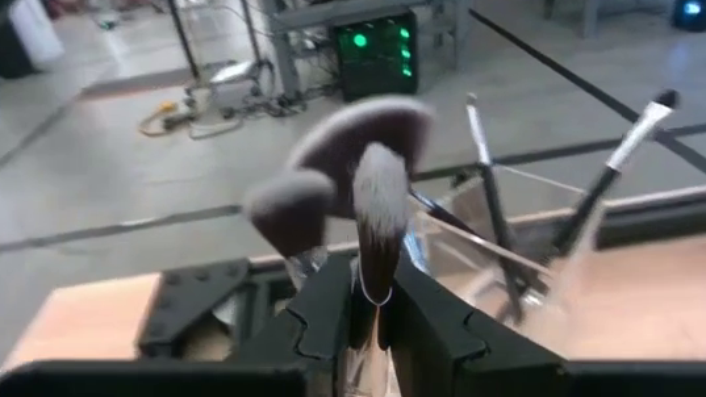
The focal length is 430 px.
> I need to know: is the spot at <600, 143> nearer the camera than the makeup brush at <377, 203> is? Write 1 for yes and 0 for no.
0
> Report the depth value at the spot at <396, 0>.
about 2.48 m
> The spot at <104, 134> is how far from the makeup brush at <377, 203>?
about 3.37 m
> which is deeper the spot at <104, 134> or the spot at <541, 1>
the spot at <541, 1>
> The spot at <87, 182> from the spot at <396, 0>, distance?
about 2.08 m
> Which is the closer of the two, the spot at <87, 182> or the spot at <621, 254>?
the spot at <621, 254>
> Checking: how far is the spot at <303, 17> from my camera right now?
about 2.55 m
